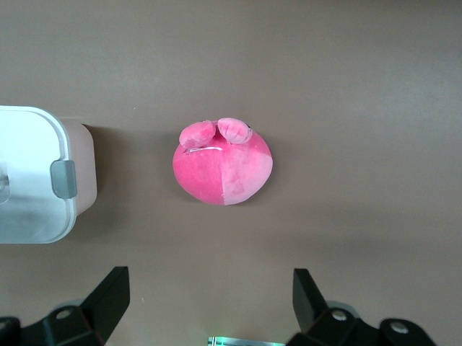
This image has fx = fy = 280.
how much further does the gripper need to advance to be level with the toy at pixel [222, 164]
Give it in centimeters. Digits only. 31.0
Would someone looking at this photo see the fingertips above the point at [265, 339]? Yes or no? yes
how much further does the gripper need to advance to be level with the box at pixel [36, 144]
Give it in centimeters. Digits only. 29.8
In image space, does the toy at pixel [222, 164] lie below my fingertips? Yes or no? no
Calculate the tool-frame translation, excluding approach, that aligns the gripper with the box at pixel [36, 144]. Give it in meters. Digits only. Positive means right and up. [-0.305, 0.074]
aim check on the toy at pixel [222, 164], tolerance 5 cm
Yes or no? yes
